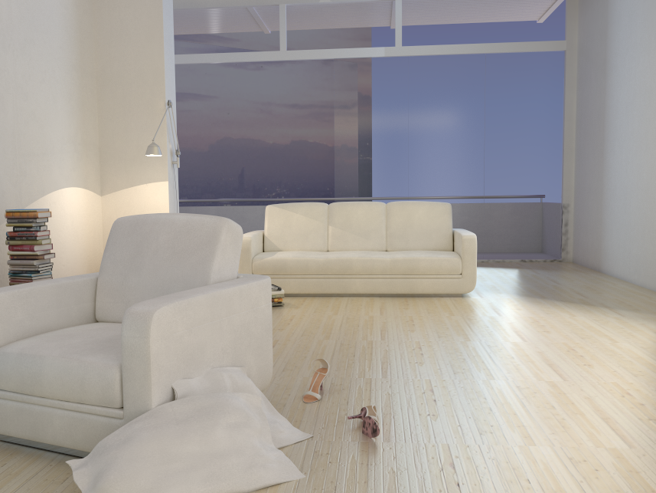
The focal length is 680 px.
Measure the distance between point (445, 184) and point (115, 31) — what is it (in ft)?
15.1

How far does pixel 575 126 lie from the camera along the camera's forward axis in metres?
8.96

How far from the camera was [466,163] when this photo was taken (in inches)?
360

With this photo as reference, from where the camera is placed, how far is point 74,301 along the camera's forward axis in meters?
2.93

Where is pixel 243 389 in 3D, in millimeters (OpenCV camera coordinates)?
(-327, 548, 2591)

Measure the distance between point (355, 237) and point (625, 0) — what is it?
3746mm

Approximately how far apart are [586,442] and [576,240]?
6755 millimetres

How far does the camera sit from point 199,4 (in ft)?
30.2

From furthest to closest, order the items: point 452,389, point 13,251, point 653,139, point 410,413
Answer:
point 653,139 → point 13,251 → point 452,389 → point 410,413

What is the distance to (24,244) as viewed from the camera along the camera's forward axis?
4.73 meters

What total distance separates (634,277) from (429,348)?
3.73 metres

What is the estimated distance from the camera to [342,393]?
3.19m

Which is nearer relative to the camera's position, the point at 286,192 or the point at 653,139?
the point at 653,139

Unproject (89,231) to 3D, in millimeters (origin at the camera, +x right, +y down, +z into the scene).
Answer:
(-2336, -143, 6585)

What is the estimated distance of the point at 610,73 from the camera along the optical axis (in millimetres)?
7627

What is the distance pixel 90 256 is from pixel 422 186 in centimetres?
453

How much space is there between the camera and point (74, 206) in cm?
625

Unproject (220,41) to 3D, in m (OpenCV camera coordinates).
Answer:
(-2.28, -4.37, 14.46)

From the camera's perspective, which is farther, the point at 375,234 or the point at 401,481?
the point at 375,234

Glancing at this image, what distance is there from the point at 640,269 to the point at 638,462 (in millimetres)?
4842

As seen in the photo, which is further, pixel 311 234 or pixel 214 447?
pixel 311 234

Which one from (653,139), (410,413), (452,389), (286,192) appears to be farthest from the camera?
(286,192)

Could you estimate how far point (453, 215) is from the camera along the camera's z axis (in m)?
9.20
